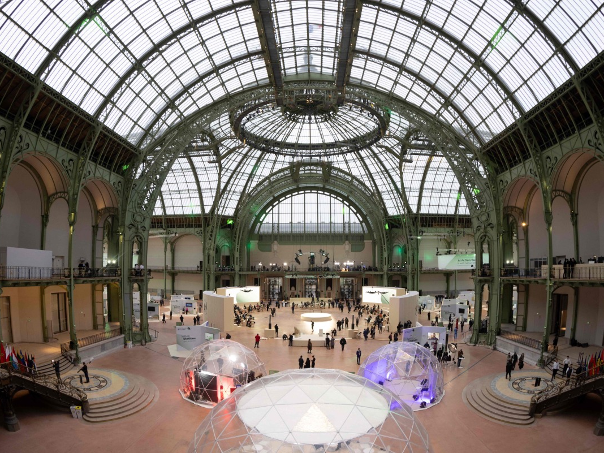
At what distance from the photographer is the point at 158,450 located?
14.9m

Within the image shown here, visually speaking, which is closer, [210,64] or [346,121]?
[210,64]

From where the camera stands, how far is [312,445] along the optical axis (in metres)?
9.69

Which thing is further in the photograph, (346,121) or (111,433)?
(346,121)

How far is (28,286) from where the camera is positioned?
24.6 meters

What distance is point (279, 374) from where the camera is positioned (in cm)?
1414

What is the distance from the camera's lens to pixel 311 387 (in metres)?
12.5

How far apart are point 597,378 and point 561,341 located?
1244 cm

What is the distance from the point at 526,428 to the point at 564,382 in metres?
3.31

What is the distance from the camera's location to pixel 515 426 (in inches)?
694

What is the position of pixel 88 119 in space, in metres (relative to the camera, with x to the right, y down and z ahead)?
(-13.78, -6.94, 25.70)

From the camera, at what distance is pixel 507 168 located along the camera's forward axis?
102 feet

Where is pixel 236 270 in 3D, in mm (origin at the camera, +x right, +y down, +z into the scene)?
(-9511, 6401, 58587)

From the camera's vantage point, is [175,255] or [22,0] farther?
[175,255]

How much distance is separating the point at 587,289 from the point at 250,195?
41056 millimetres

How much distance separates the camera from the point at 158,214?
59.2 metres

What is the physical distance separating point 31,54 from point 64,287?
1564cm

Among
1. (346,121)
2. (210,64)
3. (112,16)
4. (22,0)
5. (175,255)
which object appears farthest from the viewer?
(175,255)

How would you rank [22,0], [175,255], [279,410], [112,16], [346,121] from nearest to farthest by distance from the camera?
[279,410] → [22,0] → [112,16] → [346,121] → [175,255]

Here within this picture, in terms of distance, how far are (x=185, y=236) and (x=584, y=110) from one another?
53729 millimetres

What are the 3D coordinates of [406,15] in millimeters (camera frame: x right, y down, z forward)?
(6595, -13367, 25909)

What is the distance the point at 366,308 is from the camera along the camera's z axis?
169ft

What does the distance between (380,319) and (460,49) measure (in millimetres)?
24535
